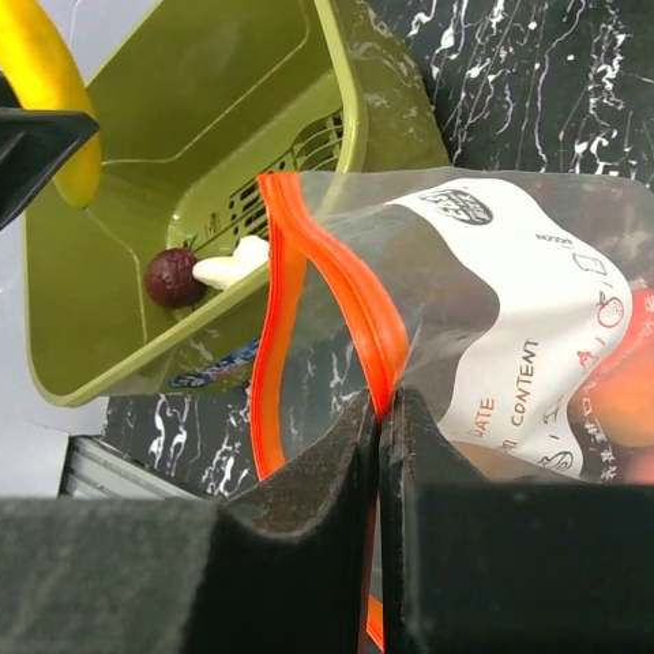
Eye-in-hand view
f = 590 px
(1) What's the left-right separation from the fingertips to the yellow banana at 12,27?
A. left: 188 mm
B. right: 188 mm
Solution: A
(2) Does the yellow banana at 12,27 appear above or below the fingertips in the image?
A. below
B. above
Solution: B
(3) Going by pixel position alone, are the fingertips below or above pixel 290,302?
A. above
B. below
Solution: B
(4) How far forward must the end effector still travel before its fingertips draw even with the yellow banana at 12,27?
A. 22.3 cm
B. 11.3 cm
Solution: A
